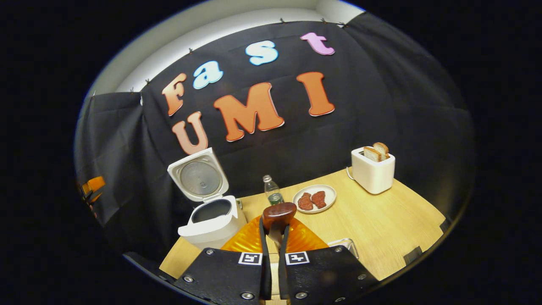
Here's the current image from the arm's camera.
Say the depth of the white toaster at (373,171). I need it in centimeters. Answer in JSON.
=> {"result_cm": 39.0}
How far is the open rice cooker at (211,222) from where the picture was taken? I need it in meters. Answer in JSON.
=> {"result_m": 0.327}
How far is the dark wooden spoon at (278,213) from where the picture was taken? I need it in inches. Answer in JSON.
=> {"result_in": 4.2}
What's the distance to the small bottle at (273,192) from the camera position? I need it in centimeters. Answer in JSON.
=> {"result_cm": 50.0}
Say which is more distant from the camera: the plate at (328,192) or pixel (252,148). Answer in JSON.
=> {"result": "pixel (252,148)"}
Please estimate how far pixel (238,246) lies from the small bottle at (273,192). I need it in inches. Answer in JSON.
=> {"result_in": 17.1}
